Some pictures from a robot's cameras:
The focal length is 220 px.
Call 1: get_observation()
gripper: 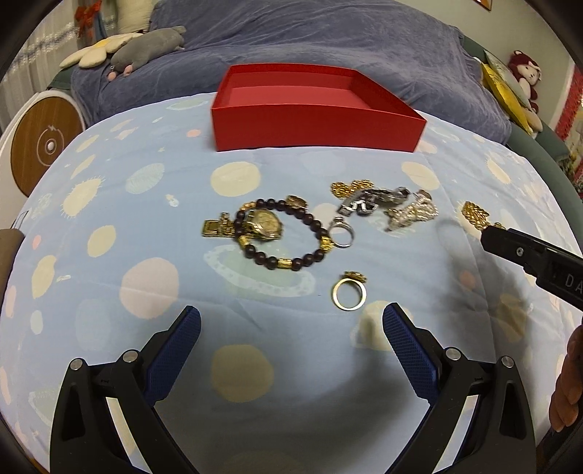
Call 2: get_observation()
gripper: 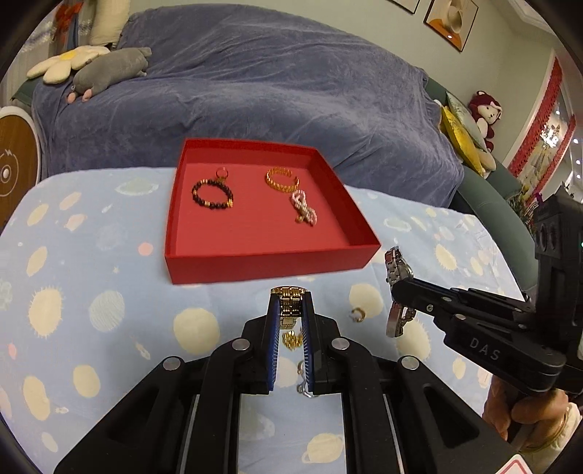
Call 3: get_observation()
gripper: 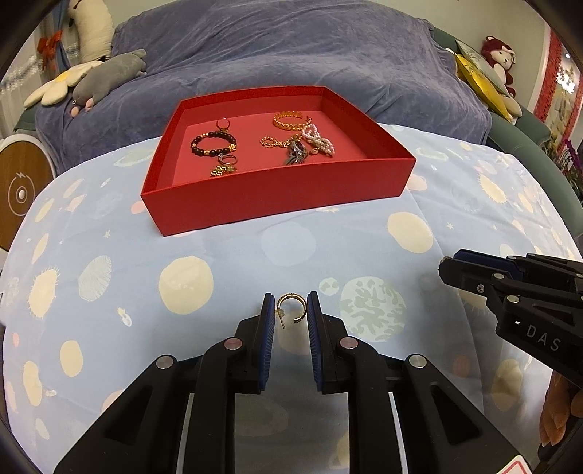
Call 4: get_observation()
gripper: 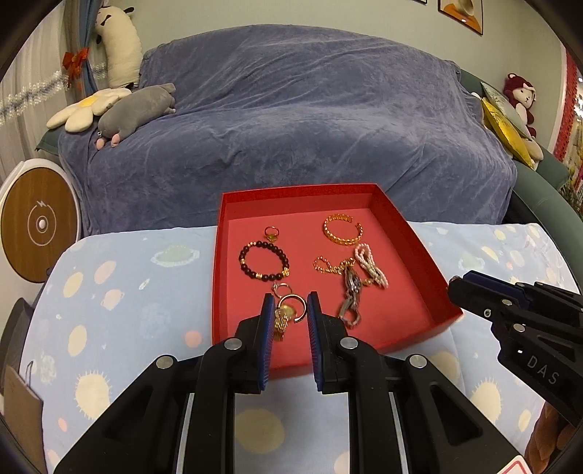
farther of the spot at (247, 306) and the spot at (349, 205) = the spot at (349, 205)
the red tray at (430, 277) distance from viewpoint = 23.1 cm
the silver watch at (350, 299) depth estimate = 23.7 cm
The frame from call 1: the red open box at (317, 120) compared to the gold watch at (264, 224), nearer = the gold watch
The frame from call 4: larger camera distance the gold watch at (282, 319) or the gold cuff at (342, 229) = the gold cuff
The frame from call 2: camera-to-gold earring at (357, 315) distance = 24.9 cm
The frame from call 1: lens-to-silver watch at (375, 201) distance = 18.4 cm
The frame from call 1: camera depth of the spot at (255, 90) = 32.8 cm
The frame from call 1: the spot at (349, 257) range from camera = 15.2 cm
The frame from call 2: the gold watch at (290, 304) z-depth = 12.0 cm
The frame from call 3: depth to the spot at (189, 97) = 58.5 cm
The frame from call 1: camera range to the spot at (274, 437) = 8.6 cm
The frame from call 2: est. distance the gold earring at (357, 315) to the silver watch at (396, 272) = 10.0 cm
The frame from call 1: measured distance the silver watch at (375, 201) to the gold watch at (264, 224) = 9.9 cm
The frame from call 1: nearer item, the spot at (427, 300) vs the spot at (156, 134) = the spot at (427, 300)
